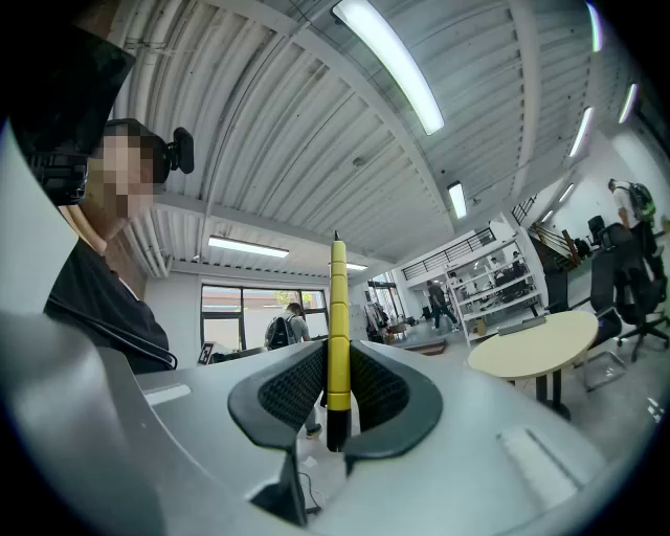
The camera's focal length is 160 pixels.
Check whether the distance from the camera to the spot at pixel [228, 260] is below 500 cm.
Yes
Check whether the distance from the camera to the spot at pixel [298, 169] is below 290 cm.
Yes
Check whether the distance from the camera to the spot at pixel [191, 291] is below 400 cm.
Yes
